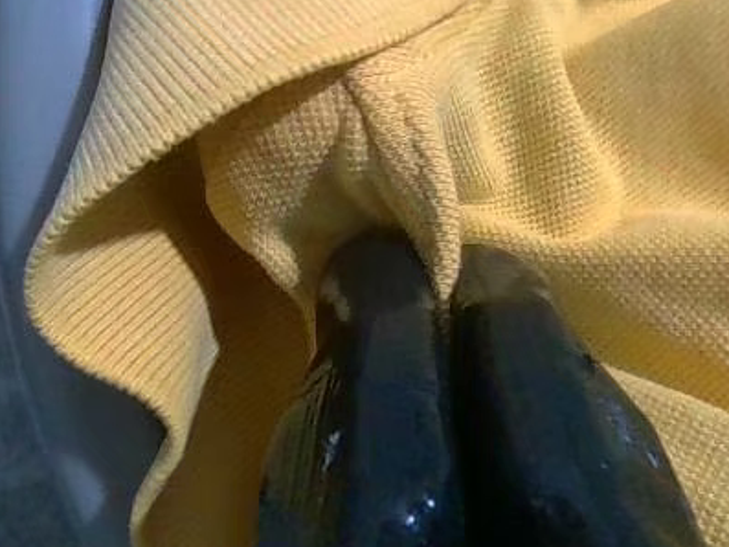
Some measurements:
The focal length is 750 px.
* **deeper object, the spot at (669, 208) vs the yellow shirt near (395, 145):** The spot at (669, 208).
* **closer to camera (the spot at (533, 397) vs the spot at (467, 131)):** The spot at (533, 397).
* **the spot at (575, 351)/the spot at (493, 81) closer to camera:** The spot at (575, 351).
